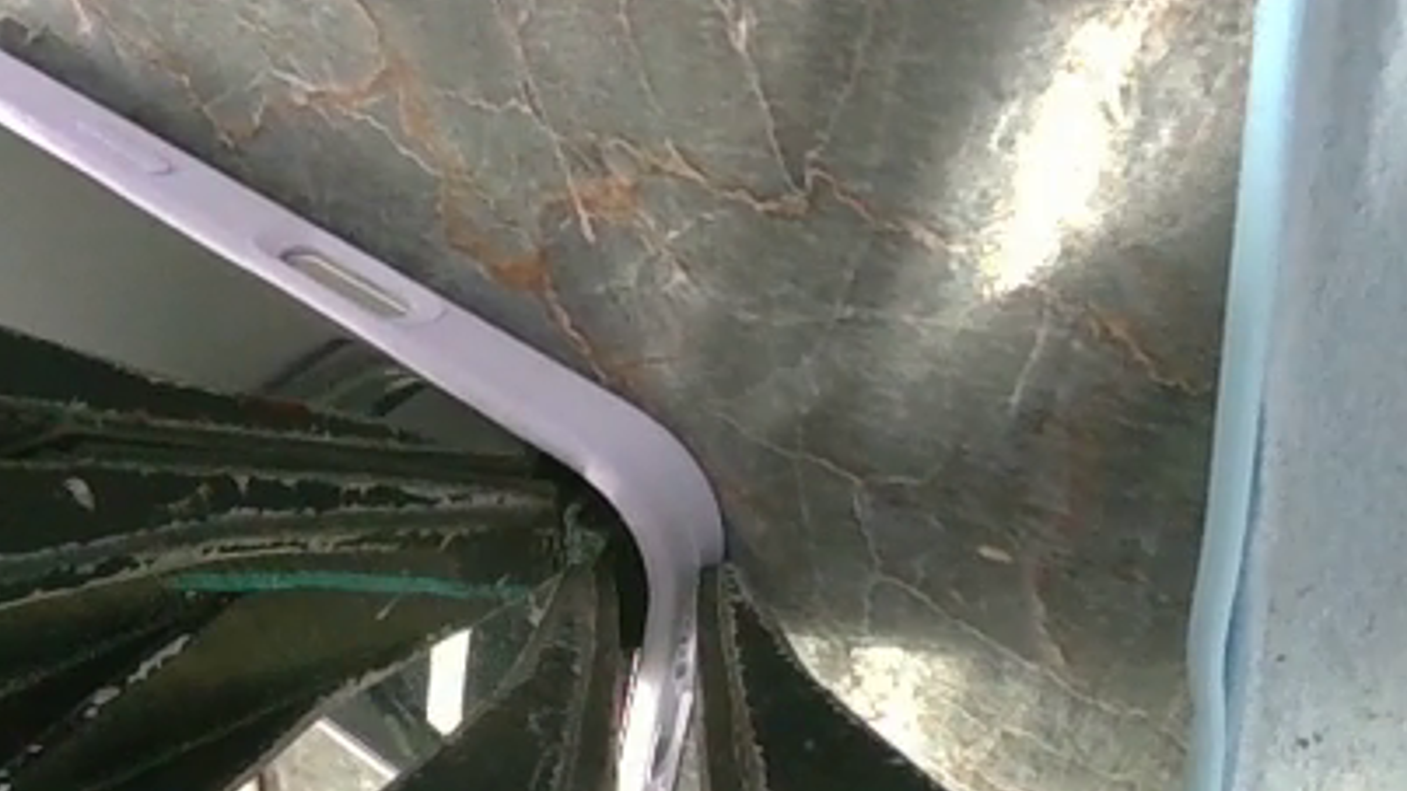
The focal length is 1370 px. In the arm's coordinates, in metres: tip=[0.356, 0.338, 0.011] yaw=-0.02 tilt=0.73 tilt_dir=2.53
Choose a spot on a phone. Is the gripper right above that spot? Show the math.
Phone: at (43, 218)
Going straight down, the gripper lands at: (668, 590)
Gap right in the image ≈ -0.112 m
Gap up in the image ≈ 0.020 m
Image right, in the arm's axes = (cos(yaw), sin(yaw)) = (cos(-0.02), sin(-0.02)) = (1.000, -0.020)
Image up, in the arm's axes = (-sin(yaw), cos(yaw)) = (0.020, 1.000)
Move = gap right * image right + gap up * image up = -0.112 * (1.000, -0.020) + 0.020 * (0.020, 1.000) = (-0.112, 0.022) m
New position = tip + move = (0.356, 0.338) + (-0.112, 0.022) = (0.244, 0.360) m
Length of the move = sqrt((-0.112)^2 + 0.022^2) = 0.114 m
Lined up (within 0.02 m)? 0.114 >= 0.02, so no
